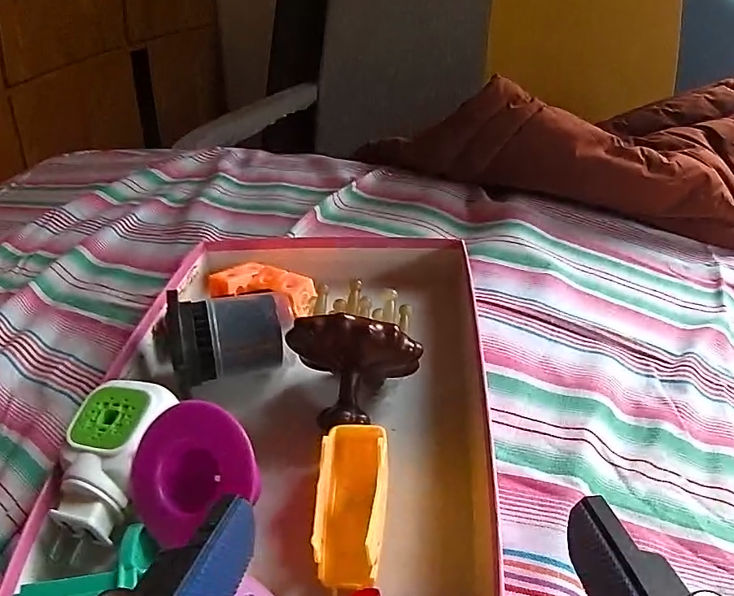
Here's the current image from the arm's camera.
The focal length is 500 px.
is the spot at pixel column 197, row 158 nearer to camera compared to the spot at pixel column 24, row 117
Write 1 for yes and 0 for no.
1

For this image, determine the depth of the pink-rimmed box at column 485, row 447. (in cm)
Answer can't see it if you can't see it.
19.1

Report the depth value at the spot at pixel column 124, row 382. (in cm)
21.2

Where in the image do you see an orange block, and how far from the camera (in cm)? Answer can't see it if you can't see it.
column 259, row 279, 31.5 cm

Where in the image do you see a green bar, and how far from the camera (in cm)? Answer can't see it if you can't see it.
column 72, row 593, 13.0 cm

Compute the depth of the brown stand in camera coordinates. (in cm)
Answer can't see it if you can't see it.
22.4

